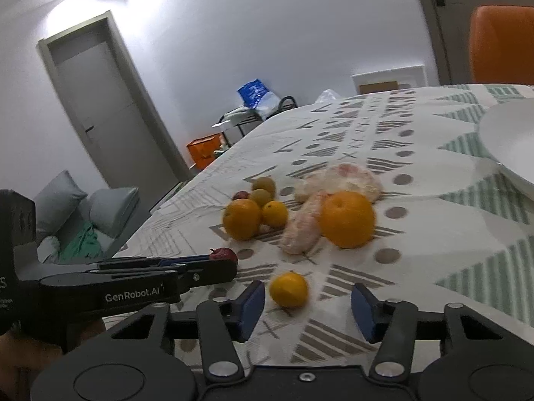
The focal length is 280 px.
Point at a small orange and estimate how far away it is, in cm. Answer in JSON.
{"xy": [288, 290], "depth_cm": 17.8}
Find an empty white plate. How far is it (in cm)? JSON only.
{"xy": [526, 152], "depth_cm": 20.9}
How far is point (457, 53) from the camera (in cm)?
123.0
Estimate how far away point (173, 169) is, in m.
2.72
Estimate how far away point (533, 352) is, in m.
0.05
